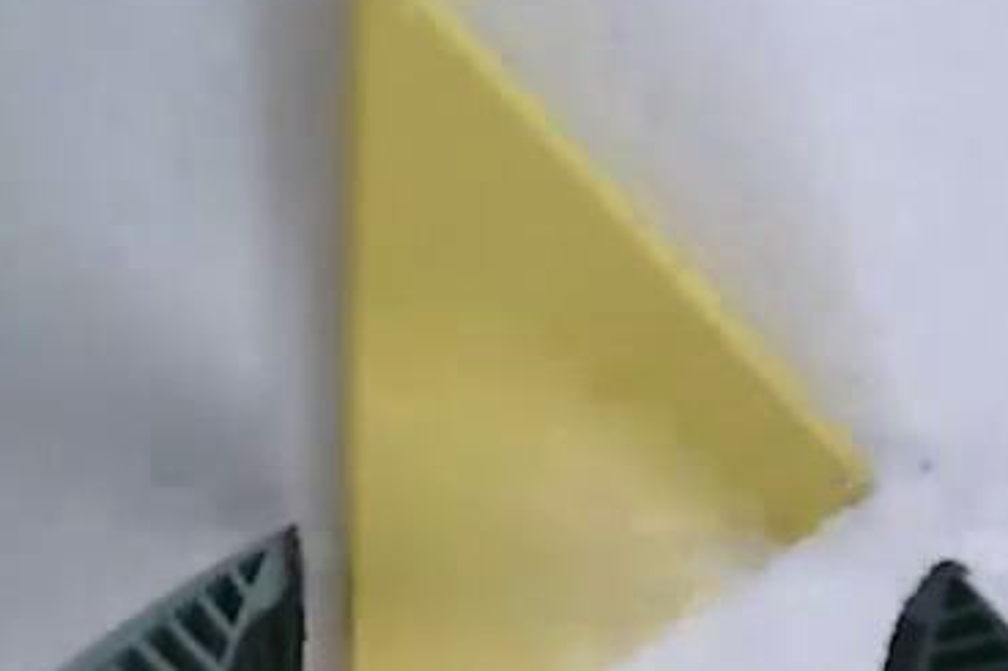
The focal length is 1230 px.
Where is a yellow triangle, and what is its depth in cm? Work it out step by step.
Location: (521, 412)
Opposite edges: (343, 376), (790, 376)
Size in pixels = 790 − 343 = 447 px
Actual size ≈ 4.4 cm
Depth = focal length × actual size / size in pixels = 1230 × 4.4 / 447 = 12.1 cm
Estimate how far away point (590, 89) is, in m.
0.110
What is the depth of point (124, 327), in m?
0.120
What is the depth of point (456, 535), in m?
0.127
